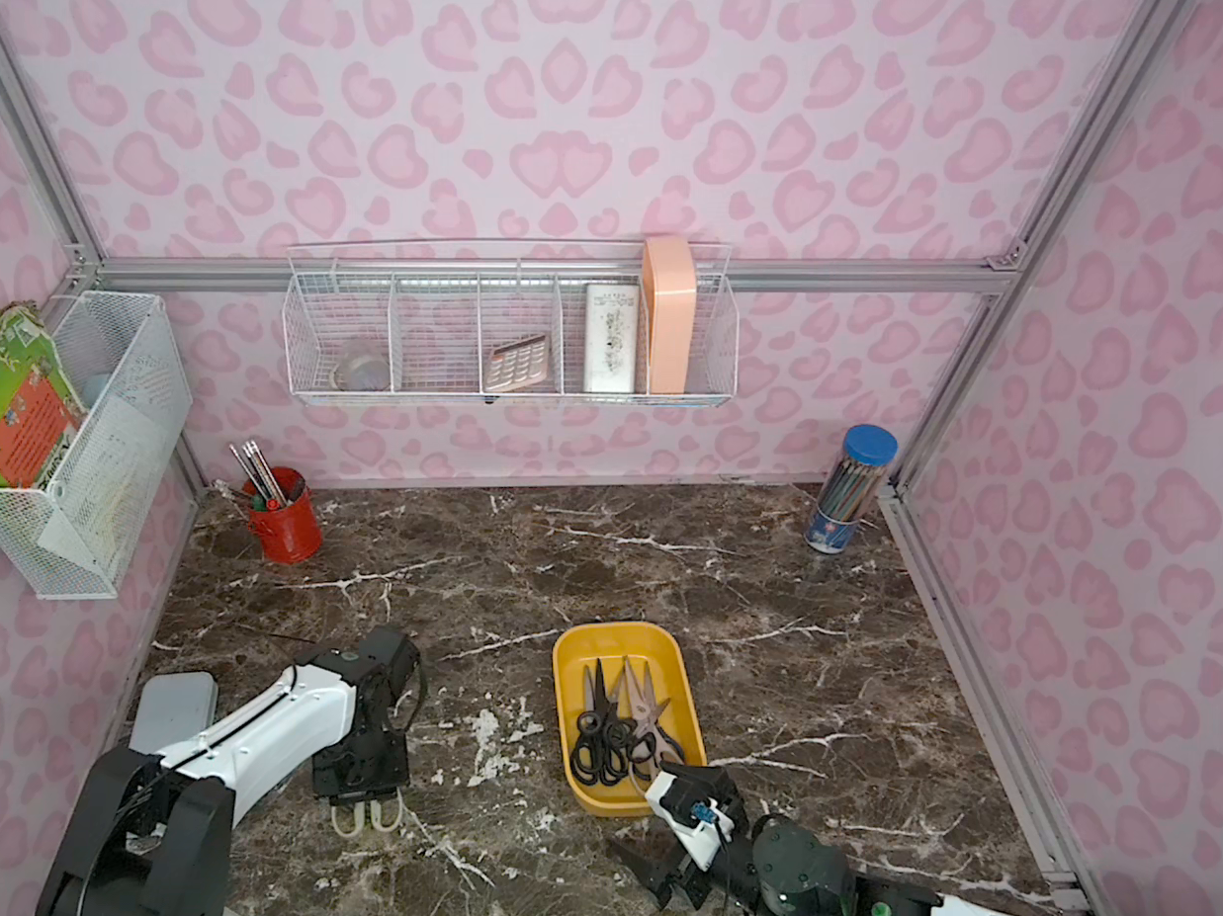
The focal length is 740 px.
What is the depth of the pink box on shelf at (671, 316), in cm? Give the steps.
Edge pixels: (671, 238), (671, 394)
True span ≈ 18.3 cm
Span in pixels = 394 − 238 = 156 px
Distance = focal length × true span ÷ span in pixels = 740 × 18.3 ÷ 156 = 86.8 cm
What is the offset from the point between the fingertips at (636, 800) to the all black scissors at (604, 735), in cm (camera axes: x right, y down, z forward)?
-1.6, -3.3, 13.9
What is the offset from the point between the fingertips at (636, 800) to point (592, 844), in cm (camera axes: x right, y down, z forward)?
-3.6, 8.0, 8.6
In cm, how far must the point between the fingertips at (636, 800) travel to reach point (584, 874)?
13.3
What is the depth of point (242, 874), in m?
0.847
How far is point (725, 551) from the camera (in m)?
1.146
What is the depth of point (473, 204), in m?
0.929
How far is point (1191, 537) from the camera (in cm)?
76.3
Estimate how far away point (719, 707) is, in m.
0.974
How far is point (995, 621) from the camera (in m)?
1.063
